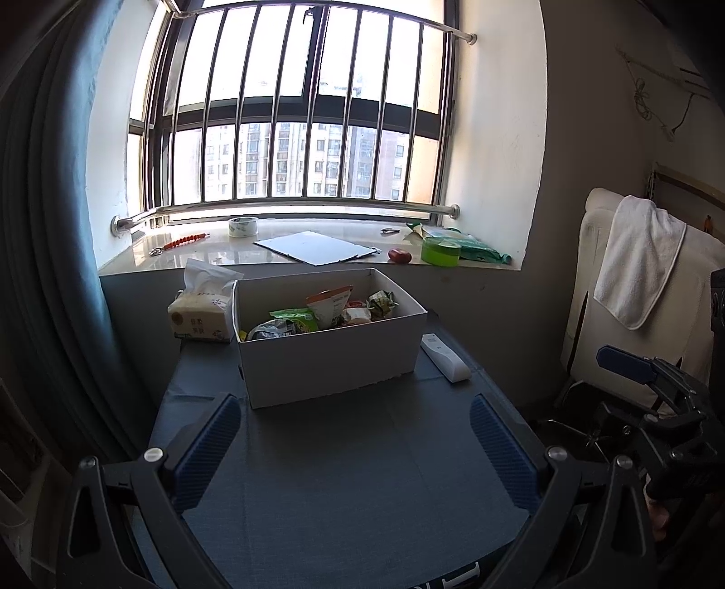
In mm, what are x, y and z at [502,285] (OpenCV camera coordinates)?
(430, -87, 749)

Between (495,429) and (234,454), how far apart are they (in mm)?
329

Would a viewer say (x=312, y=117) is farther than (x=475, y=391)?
Yes

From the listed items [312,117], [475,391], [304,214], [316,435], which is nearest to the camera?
[316,435]

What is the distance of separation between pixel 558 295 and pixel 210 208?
4.266 ft

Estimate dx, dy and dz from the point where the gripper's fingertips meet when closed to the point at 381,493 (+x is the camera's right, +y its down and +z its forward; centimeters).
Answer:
(2.8, 17.5, 14.8)

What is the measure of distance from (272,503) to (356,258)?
0.532 m

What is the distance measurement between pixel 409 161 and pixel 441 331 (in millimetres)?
692

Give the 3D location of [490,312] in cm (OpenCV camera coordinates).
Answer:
(40.9, -0.6, 79.0)

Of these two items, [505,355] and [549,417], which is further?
[549,417]

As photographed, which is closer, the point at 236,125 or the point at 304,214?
the point at 236,125

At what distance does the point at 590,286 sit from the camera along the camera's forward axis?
0.564 m

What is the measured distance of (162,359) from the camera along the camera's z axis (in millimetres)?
606

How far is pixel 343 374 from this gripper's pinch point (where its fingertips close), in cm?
28.6

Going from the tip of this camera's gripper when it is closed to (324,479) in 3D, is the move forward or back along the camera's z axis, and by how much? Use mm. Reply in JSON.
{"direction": "forward", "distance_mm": 160}

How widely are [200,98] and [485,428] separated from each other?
119.1cm

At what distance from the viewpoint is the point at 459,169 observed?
993 millimetres

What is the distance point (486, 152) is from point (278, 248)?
799mm

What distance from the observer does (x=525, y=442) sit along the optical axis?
7.2 centimetres

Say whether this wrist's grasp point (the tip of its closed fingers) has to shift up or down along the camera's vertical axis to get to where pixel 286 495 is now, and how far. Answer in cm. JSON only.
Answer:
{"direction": "down", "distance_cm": 17.3}

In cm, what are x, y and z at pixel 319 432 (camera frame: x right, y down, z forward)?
(-5.2, 16.0, 35.4)

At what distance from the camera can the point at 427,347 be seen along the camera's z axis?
53.5 centimetres

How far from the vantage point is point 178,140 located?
0.725 m

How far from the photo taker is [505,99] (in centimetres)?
63.7

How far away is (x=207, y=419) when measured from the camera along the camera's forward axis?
8.6 centimetres

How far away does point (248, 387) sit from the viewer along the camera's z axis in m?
0.352

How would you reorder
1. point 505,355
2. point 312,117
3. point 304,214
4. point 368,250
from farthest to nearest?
1. point 304,214
2. point 505,355
3. point 312,117
4. point 368,250
